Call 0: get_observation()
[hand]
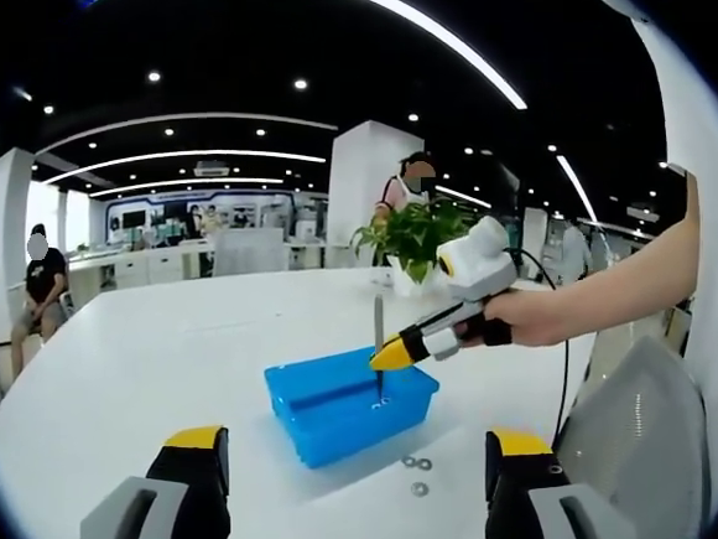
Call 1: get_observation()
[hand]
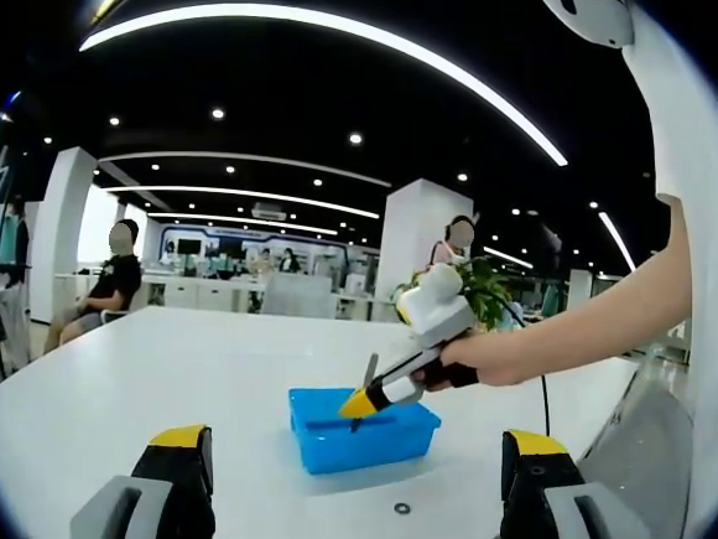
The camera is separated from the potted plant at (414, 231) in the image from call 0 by 29.6 inches.
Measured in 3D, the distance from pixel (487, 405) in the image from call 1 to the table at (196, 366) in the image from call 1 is 23.3 inches.
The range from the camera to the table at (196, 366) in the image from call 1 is 16.9 inches.
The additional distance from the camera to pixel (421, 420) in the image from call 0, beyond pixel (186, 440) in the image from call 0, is 7.6 inches.
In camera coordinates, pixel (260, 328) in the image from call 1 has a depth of 33.1 inches.
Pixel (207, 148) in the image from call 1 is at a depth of 119.9 inches.
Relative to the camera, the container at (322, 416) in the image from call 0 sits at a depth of 10.4 inches.
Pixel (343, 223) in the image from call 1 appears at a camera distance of 199.2 inches.
